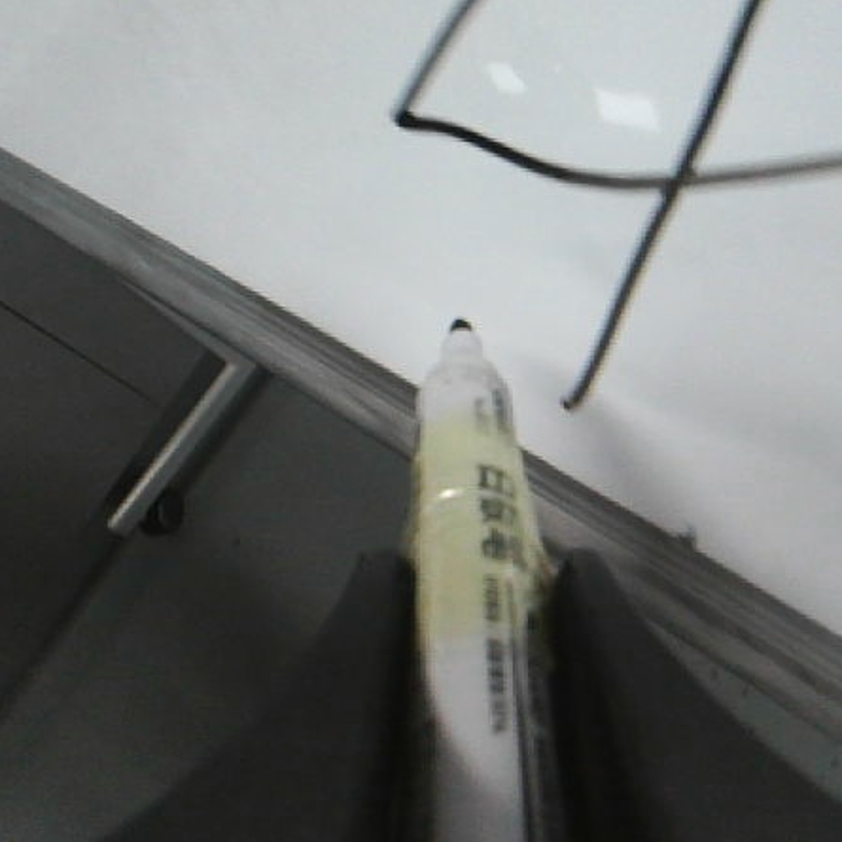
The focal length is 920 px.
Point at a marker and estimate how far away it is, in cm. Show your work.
Position in the image: (479, 561)
Edges: (416, 585), (546, 581)
Size in the image = sqrt((546 - 416)**2 + (585 - 581)**2) = 130 px
Real size ~ 1.4 cm
Depth = focal length * real size / size in the image = 920 * 1.4 / 130 = 9.9 cm
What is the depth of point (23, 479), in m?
1.199
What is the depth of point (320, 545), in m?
1.257
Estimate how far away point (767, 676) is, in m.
0.195
